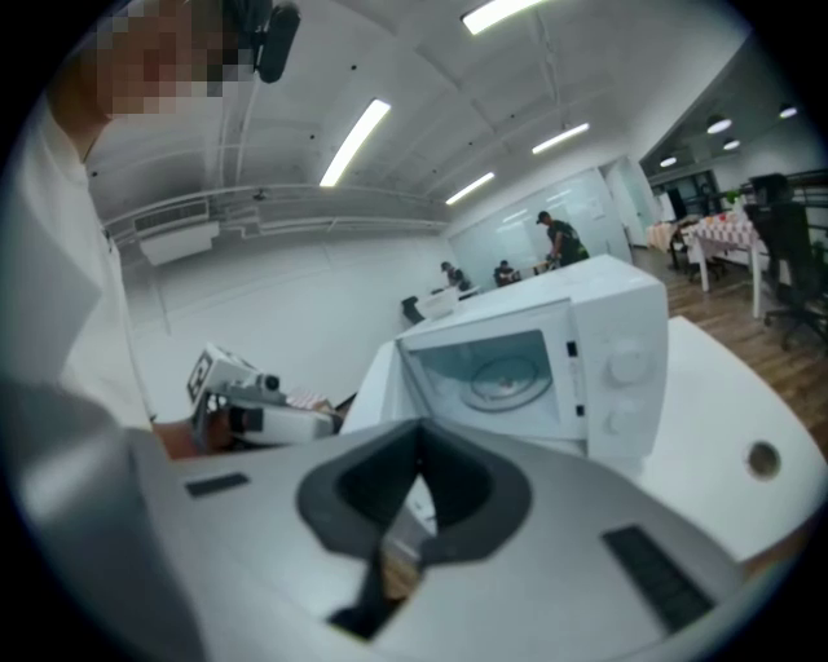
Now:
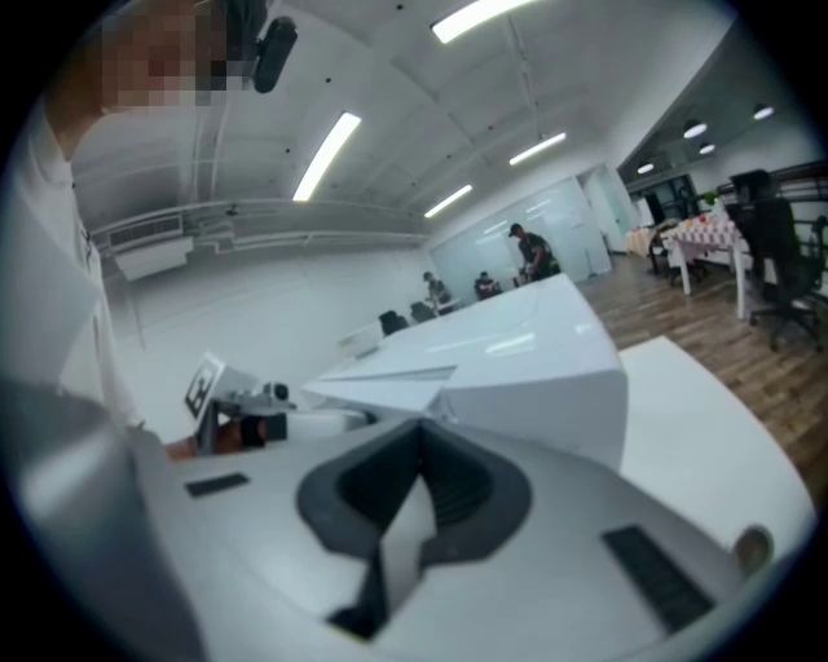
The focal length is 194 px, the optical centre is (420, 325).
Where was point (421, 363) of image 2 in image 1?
[531, 303]
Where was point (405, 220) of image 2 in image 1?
[426, 207]
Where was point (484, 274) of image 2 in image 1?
[504, 263]
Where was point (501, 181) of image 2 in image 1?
[522, 170]
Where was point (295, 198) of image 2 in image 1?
[321, 184]
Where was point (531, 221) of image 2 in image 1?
[551, 210]
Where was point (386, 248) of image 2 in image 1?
[406, 235]
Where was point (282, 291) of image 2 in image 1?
[307, 276]
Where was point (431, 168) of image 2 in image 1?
[452, 155]
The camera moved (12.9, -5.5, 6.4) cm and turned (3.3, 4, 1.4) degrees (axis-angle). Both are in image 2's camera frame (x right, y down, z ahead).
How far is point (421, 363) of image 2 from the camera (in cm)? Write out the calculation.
In image 1: (531, 303)
Lens distortion: too large to triangulate
Depth by eye: about 18.3 cm
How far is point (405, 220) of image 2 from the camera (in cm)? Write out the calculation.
In image 1: (426, 207)
Lens distortion: too large to triangulate
Depth by eye: about 509.2 cm
